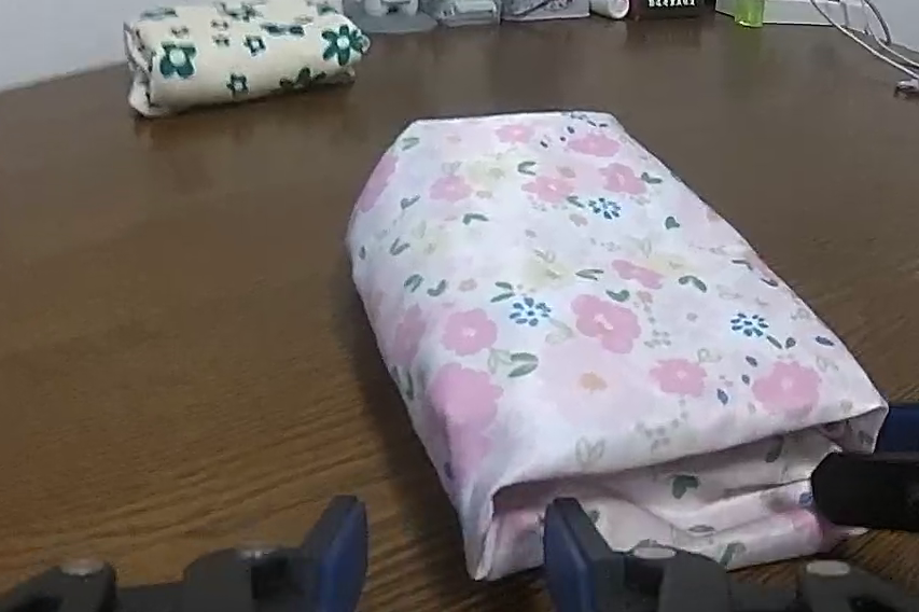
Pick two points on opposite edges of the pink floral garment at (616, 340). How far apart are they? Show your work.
True size: about 11.5 cm
Edges: (380, 354), (832, 328)
Apparent size = sqrt((832 - 380)^2 + (354 - 328)^2) = 453 px
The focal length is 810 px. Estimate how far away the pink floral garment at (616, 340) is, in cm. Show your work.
Distance = focal length * true size / apparent size = 810 * 11.5 / 453 = 20.6 cm
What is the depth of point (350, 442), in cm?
22.8
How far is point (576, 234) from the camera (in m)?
0.21
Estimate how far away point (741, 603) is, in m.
0.09
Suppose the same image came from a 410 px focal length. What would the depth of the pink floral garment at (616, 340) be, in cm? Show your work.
Distance = focal length * true size / apparent size = 410 * 11.5 / 453 = 10.4 cm
